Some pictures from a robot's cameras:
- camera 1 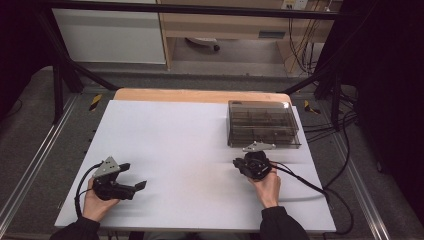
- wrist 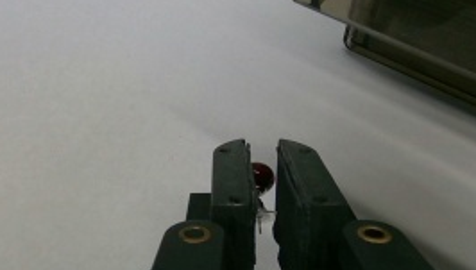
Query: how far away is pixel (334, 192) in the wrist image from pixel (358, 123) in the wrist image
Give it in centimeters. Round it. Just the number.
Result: 9
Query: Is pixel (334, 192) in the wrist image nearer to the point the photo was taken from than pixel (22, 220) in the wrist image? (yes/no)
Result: Yes
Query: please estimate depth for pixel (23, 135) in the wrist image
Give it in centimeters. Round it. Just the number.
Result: 17
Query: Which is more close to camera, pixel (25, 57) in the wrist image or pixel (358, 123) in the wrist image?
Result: pixel (358, 123) in the wrist image
